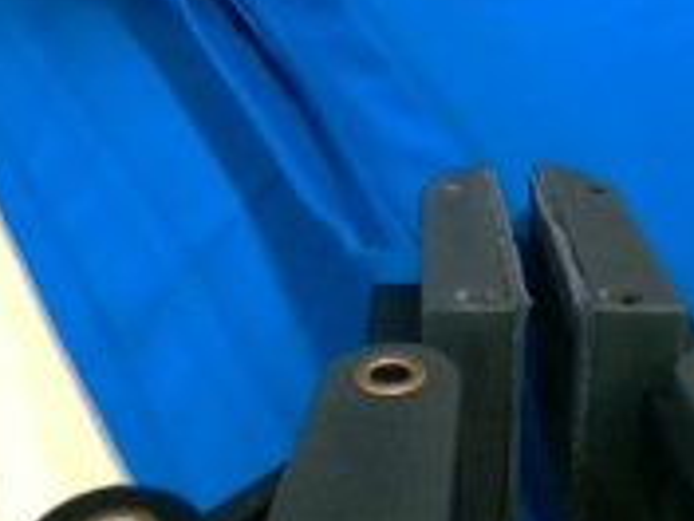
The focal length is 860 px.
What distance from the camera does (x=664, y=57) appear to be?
0.589 feet

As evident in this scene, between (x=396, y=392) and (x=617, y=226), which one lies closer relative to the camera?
(x=396, y=392)

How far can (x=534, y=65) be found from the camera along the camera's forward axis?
0.18 m

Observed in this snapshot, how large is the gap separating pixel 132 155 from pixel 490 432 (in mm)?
131

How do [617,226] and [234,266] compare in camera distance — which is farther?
[234,266]

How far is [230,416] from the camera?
14.2cm

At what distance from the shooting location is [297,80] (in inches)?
7.29

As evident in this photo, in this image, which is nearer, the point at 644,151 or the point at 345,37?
the point at 644,151

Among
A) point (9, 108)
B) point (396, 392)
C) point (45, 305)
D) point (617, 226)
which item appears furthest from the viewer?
point (9, 108)

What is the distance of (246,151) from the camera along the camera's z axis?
182 millimetres

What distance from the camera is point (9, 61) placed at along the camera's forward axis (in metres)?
0.21

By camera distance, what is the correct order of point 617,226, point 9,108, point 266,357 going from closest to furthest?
point 617,226 → point 266,357 → point 9,108

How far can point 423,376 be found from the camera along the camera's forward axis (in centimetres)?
7.0

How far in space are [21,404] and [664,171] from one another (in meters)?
0.13

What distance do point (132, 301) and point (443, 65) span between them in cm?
8.3

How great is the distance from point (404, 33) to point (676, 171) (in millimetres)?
71

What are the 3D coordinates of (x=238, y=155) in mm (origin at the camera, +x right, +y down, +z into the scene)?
(-22, -22, 181)

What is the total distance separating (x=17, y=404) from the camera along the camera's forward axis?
0.537ft

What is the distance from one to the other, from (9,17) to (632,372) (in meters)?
0.20

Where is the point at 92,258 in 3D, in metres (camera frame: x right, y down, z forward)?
(-0.049, -0.001, 0.175)

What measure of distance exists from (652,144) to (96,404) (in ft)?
0.38

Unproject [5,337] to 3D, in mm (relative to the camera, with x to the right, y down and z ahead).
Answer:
(-65, 14, 174)

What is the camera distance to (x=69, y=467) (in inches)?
5.84
